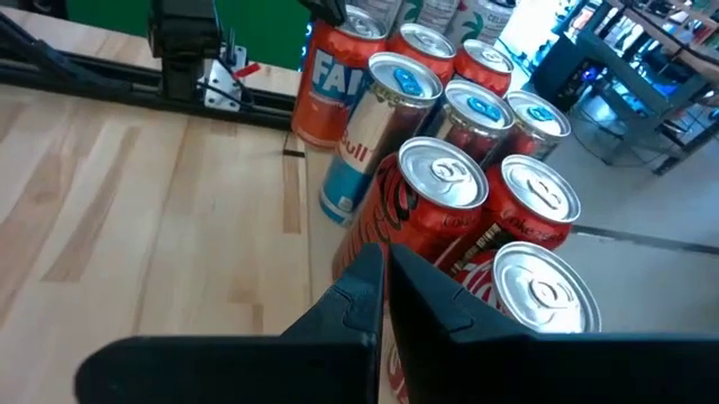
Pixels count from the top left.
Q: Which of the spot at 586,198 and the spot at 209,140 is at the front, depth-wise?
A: the spot at 209,140
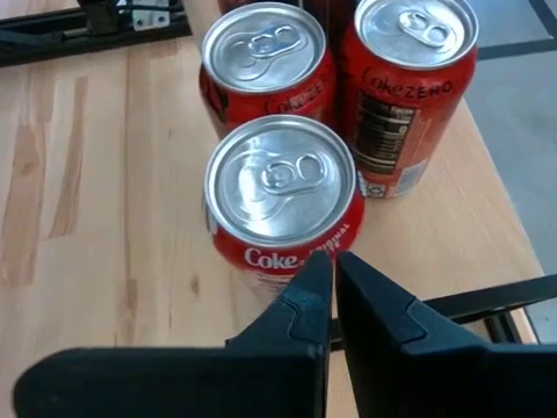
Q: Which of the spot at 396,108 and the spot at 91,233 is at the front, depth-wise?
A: the spot at 396,108
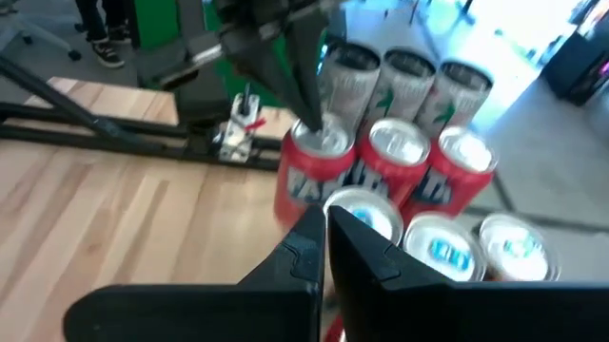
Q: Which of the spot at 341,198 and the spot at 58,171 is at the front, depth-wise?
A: the spot at 341,198
